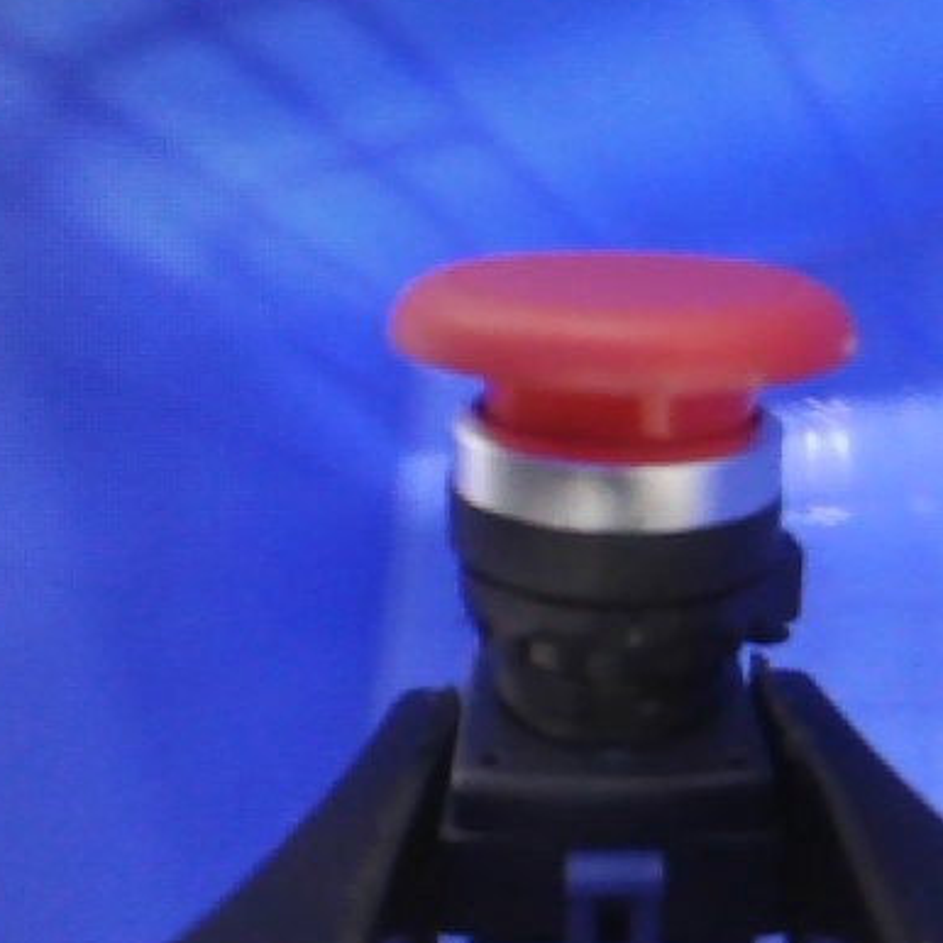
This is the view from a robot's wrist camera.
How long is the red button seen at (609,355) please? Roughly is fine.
3 centimetres.
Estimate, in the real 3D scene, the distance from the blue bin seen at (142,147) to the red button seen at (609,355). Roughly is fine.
19 centimetres.
